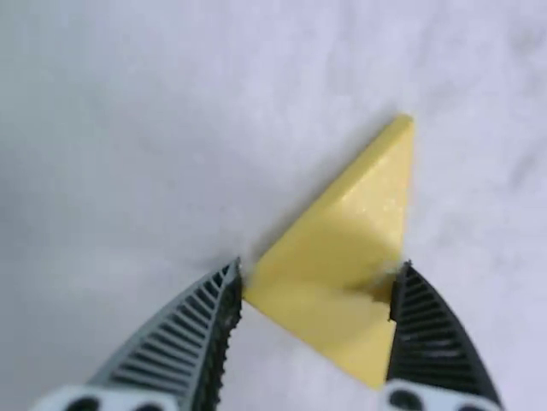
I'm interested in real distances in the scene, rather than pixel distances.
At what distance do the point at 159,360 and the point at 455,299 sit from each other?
9.0 cm

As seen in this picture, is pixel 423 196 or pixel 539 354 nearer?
pixel 423 196

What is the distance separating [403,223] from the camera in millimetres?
109

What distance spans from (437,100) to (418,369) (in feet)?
0.208

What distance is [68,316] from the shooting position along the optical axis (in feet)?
0.415

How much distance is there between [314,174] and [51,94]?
0.071m

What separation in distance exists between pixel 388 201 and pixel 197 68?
0.061m

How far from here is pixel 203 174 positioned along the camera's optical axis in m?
0.106

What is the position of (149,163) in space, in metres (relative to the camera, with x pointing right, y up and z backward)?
(-0.033, 0.012, -0.105)

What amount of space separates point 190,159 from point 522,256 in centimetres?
10.0

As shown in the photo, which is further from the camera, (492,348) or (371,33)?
(492,348)

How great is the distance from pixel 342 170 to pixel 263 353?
68 millimetres

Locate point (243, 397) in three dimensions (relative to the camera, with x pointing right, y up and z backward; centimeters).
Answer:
(-1.1, -6.9, -13.9)

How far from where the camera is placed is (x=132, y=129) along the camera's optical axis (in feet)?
0.333

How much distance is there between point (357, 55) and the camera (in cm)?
9.3

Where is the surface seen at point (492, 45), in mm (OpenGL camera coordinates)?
(52, 38, -91)

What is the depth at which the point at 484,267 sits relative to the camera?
11.6cm

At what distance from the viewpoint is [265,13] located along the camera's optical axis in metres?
0.090

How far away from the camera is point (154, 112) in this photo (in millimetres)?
100

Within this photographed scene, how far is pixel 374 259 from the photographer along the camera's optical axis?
0.113 meters

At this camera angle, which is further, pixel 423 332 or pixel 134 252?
pixel 134 252
